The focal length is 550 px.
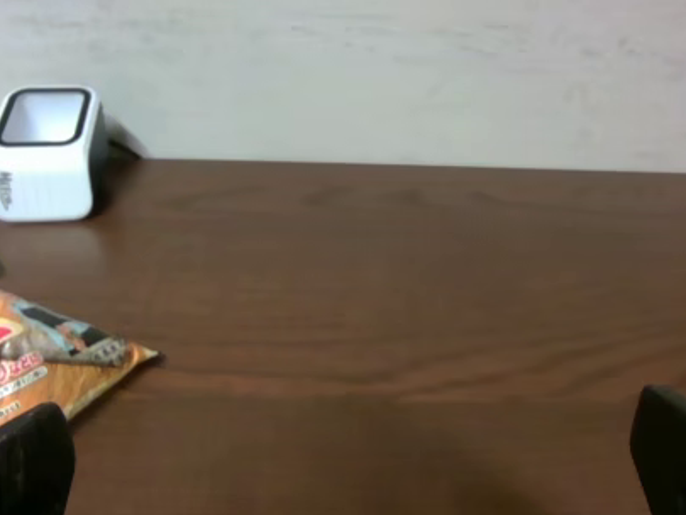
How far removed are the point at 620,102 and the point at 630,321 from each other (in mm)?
284

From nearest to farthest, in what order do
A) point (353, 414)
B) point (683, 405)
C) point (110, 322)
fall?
point (683, 405) < point (353, 414) < point (110, 322)

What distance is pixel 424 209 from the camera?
516mm

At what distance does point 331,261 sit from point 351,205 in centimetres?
9.6

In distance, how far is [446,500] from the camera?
0.264m

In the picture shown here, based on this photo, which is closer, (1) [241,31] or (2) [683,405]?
(2) [683,405]

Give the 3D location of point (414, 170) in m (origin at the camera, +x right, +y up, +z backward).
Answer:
(0.076, 0.093, -0.587)

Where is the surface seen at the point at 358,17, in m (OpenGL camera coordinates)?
(0.015, 0.229, -0.519)

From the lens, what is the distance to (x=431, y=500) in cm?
26.3

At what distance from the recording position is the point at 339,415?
0.306 metres

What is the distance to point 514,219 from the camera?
50.3 centimetres

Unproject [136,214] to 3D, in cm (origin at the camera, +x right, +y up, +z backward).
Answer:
(-18.5, 3.9, -48.9)

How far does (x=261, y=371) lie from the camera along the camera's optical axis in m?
0.332

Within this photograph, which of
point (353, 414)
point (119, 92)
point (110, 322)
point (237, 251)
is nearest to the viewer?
point (353, 414)

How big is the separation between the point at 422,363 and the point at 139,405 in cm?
16.7

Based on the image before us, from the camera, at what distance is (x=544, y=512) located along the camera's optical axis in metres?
0.259

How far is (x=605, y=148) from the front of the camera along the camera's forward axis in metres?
0.587

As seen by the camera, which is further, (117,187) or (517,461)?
(117,187)

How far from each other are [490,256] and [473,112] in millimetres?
190

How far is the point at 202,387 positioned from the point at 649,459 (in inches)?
10.55

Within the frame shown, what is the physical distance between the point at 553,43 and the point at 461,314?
31.4 cm

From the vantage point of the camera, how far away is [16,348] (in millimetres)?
283

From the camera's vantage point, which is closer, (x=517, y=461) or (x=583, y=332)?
(x=517, y=461)
